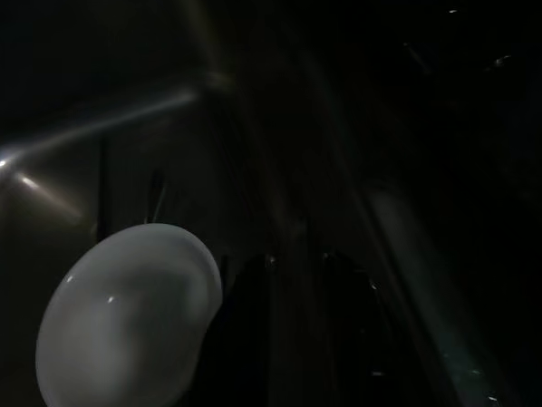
From where the picture was taken, the spot at pixel (21, 157) is about 38.8 cm away.
Measured from the camera, the spot at pixel (41, 141) is 39.7 cm away.
From the viewpoint of this photo, the spot at pixel (334, 256) is 9.3 cm away.
